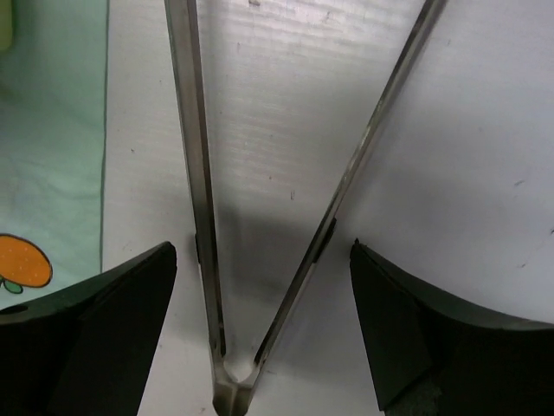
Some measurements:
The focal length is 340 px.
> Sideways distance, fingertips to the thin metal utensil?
Maybe 1.8cm left.
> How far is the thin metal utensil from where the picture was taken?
Looks like 19.0cm.
